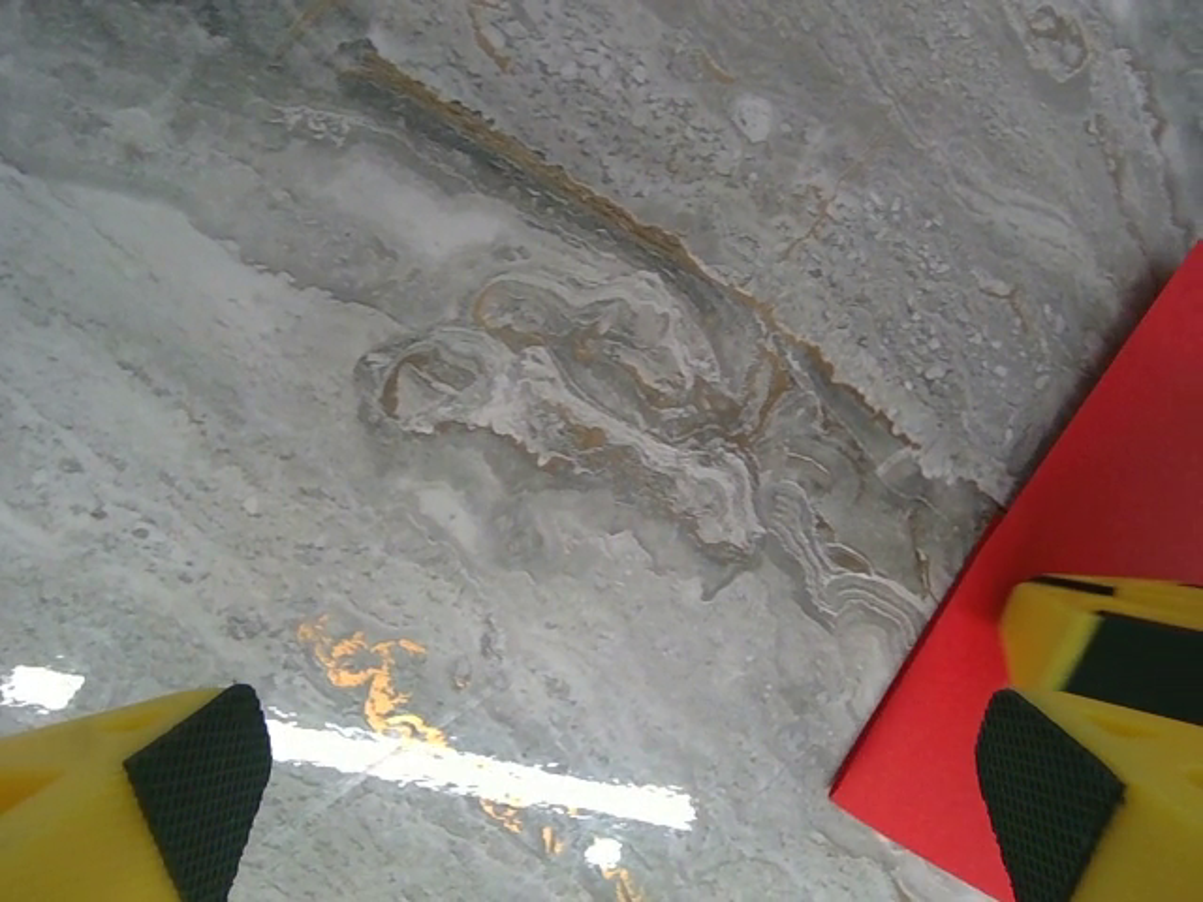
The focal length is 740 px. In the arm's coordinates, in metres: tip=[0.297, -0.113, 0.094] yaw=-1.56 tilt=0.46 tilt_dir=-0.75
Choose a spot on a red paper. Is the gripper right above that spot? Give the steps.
Red paper: pixel (1109, 506)
Where the gripper would land: (505, 566)
Error right in the picture ≈ 0.184 m
Error up in the picture ≈ 0.003 m
Picture right, in the arm's axes = (cos(yaw), sin(yaw)) = (cos(-1.56), sin(-1.56)) = (0.011, -1.000)
Picture up, in the arm's axes = (-sin(yaw), cos(yaw)) = (1.000, 0.011)
Move = error right · picture right + error up · picture up = 0.184 · (0.011, -1.000) + 0.003 · (1.000, 0.011) = (0.005, -0.184) m
New position = tip + move = (0.297, -0.113) + (0.005, -0.184) = (0.302, -0.297) m
Length of the move = √(0.005² + (-0.184)²) = 0.184 m
Lined up (within 0.02 m)? 0.184 ≥ 0.02, so no
